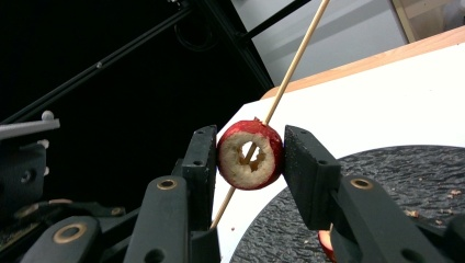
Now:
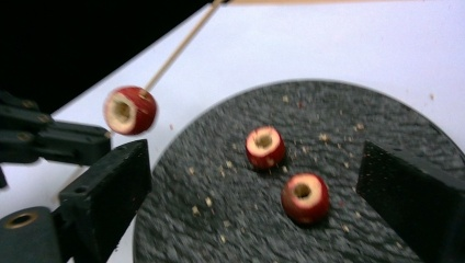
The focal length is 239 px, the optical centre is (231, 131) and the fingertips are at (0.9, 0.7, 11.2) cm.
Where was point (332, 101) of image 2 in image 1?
[404, 169]
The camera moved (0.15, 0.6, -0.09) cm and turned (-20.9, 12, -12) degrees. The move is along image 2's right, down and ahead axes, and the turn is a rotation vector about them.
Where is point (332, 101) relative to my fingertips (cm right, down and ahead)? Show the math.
In image 1: (404, 169)
Lens distortion: small
Corrected for the turn = (404, 169) rotated by (20.9, -12, 12) degrees = (334, 108)
Shift in y = 108 − 101 = 7 px, too small to triangulate
Depth ≈ 19.4 cm
Right of the camera = (x − centre x) × depth / focal length = (332 − 231) × 19.4 / 239 = 8.2 cm
Down from the camera = (y − centre y) × depth / focal length = (101 − 131) × 19.4 / 239 = -2.4 cm
Offset = (right, down, depth) − fingertips = (8.2, -2.4, 19.4) − (0.9, 0.7, 11.2) = (7.3, -3.1, 8.2) cm
Between the fingers? no
